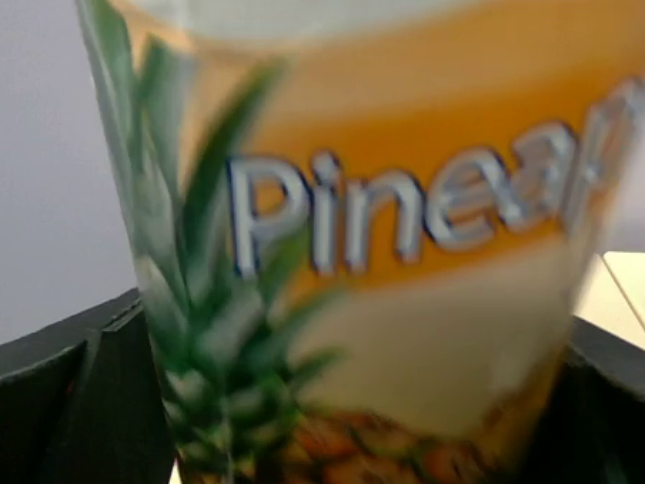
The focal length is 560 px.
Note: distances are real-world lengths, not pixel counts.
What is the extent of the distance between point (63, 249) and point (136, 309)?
25.7cm

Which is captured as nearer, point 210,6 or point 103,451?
point 210,6

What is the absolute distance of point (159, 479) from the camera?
12.1 centimetres

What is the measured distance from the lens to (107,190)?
318 millimetres

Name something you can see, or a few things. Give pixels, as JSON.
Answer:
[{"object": "pineapple carton", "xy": [383, 219]}]

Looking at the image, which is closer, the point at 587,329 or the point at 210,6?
the point at 210,6

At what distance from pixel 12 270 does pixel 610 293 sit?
0.341m

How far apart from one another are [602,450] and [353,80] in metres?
0.057

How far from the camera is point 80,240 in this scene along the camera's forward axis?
0.333 meters

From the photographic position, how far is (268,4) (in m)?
0.053

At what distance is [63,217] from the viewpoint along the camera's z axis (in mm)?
327

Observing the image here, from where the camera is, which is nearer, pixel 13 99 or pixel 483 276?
pixel 483 276

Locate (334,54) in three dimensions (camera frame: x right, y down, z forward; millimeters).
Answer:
(1, -19, 54)

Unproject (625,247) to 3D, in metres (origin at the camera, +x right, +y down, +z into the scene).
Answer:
(0.189, 0.004, 0.334)

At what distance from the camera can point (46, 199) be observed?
1.054ft

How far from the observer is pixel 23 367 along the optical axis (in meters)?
0.080

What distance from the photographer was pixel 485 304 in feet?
0.222

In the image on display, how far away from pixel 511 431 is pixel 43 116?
0.290 meters
